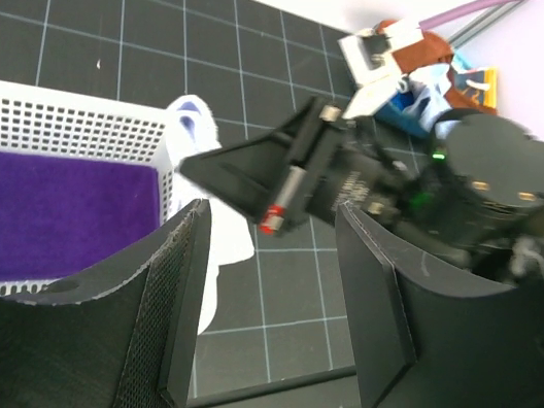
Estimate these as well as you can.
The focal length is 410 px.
(1) gripper has to go left to reach the dark purple towel located at (51, 216)?
Solution: Yes
(2) Check: the white towel located at (191, 134) lies to the left of the end effector?
Solution: Yes
(3) How far does the hand have to reach forward to get level with the white towel located at (191, 134)?
Solution: Around 136mm
